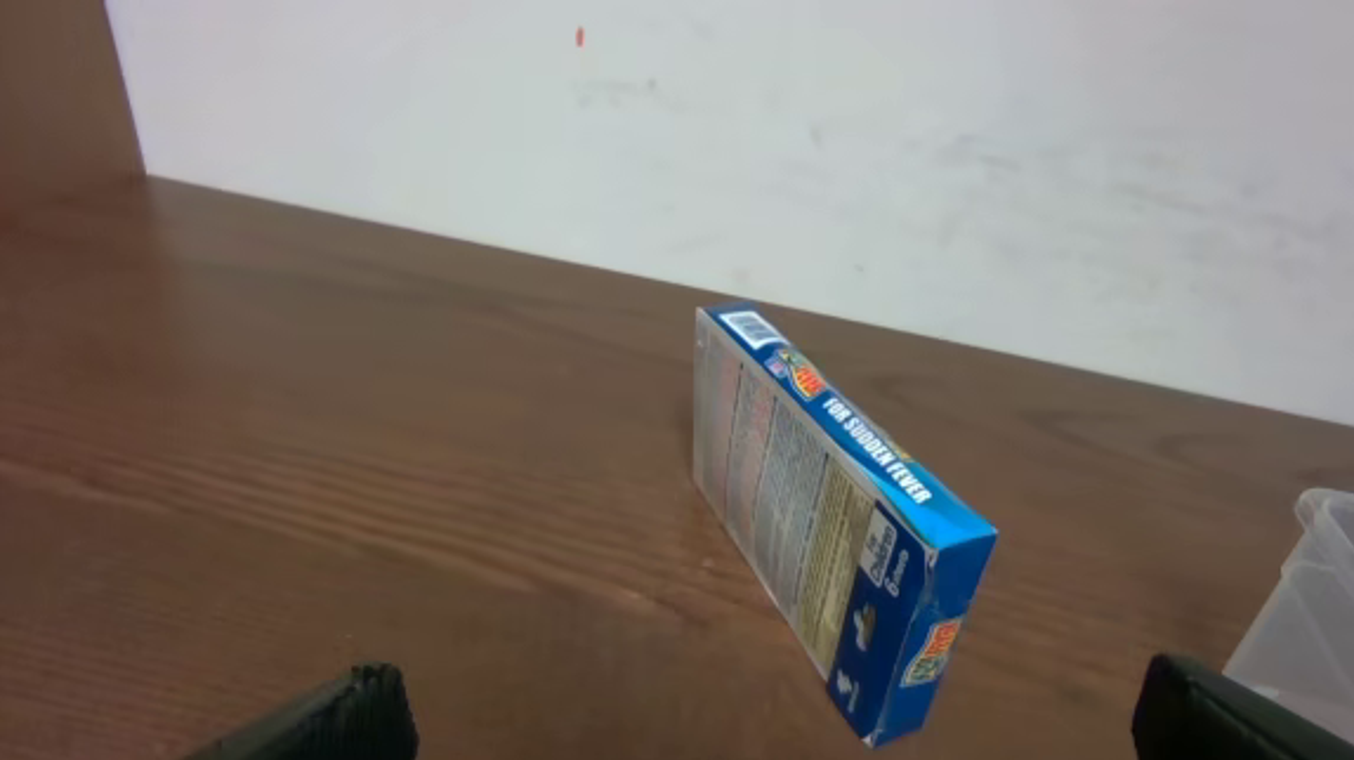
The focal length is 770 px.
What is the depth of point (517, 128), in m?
0.570
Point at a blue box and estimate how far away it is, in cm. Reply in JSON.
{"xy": [862, 544], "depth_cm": 26.2}
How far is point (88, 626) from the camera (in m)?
0.271
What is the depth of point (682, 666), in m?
0.302
